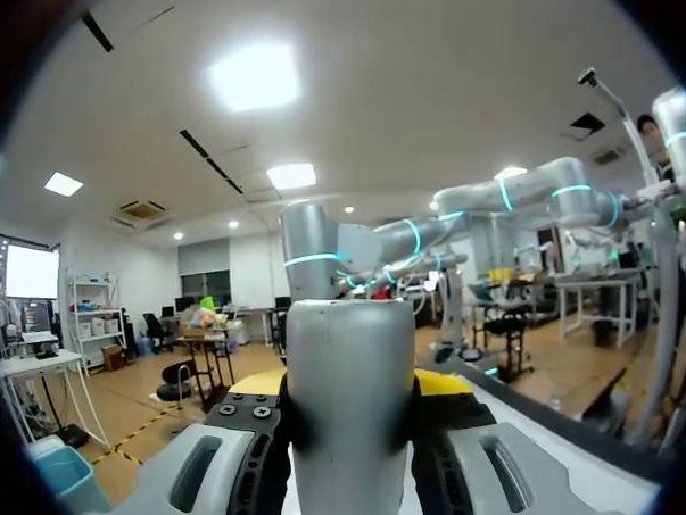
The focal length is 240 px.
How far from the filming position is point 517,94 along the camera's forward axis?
4.831 ft

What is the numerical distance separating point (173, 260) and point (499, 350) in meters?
6.601

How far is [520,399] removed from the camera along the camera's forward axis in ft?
1.128

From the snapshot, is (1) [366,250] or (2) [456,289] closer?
(1) [366,250]

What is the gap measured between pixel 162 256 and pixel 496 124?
21.601 ft

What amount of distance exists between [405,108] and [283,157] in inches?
59.86

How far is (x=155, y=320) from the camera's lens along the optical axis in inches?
150.90

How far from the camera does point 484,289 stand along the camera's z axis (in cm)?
210.9

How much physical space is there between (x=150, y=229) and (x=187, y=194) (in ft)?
5.408

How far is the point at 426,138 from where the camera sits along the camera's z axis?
250.5cm

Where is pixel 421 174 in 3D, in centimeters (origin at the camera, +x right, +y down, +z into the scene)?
(120.6, -130.8, 346.4)

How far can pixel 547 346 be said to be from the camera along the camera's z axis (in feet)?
6.493

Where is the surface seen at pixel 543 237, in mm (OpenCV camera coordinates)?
(4513, -535, 4064)

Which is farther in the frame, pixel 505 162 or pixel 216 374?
pixel 505 162

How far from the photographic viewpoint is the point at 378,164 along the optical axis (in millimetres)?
3134

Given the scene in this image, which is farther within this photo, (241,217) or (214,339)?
(241,217)

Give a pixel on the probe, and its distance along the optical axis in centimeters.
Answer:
(349,418), 6.7 centimeters

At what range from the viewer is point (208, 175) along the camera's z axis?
267.4 centimetres
